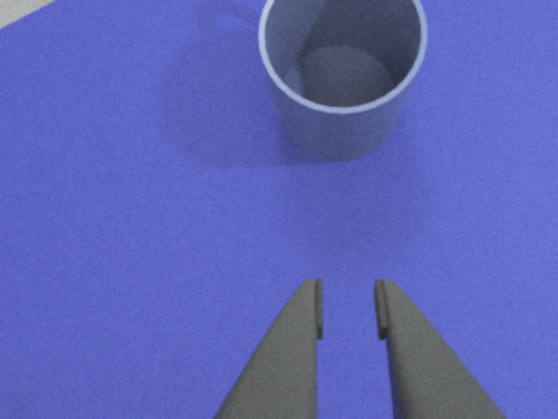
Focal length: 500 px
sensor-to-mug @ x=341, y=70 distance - 350mm
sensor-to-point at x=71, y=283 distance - 347mm
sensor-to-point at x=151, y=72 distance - 367mm
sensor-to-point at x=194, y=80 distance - 363mm
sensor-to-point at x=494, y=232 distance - 327mm
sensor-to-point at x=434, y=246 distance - 329mm
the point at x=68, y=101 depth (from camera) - 369mm
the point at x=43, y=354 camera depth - 341mm
